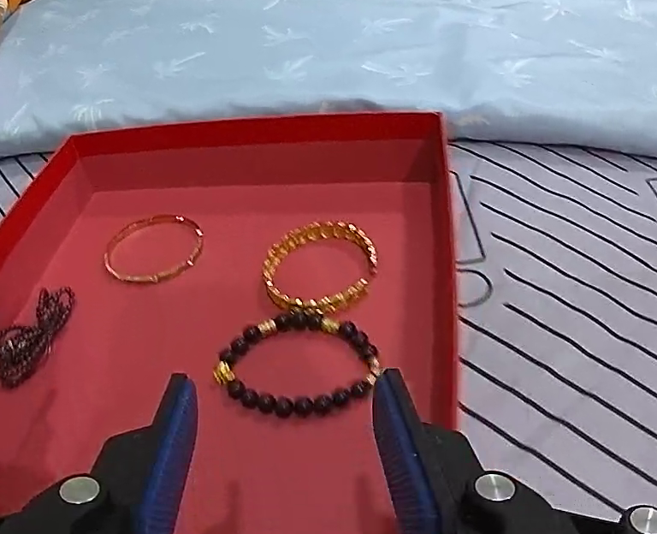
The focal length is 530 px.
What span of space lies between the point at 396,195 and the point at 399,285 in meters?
0.068

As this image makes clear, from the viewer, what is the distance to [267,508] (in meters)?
0.186

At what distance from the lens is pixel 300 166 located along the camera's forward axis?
1.023 feet

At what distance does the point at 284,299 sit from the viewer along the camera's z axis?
24.9cm

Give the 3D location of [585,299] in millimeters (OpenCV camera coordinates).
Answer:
(126, 16, 237)

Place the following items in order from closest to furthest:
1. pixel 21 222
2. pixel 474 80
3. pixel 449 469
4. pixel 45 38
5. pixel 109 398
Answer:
pixel 449 469 → pixel 109 398 → pixel 21 222 → pixel 474 80 → pixel 45 38

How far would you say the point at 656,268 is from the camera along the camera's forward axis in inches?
9.61

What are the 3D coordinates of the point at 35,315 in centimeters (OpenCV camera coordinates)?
(-16.6, 2.8, 26.9)

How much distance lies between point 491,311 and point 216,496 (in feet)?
0.482

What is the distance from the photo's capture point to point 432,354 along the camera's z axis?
0.741ft

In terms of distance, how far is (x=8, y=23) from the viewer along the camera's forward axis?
0.598 m

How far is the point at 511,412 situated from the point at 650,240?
14.0 centimetres

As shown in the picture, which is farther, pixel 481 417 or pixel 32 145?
pixel 32 145

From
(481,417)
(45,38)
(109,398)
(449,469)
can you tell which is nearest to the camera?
(449,469)

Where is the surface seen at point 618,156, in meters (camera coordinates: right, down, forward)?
(0.195, -0.072, 0.311)

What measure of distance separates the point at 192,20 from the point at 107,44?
3.49 inches

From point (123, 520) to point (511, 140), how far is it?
0.315 metres

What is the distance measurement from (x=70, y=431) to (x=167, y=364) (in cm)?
5.7

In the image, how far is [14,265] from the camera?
26.8 centimetres

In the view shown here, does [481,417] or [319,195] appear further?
[319,195]

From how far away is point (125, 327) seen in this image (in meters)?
0.258

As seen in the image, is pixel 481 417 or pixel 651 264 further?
pixel 651 264

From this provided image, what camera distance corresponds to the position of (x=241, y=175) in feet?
1.053
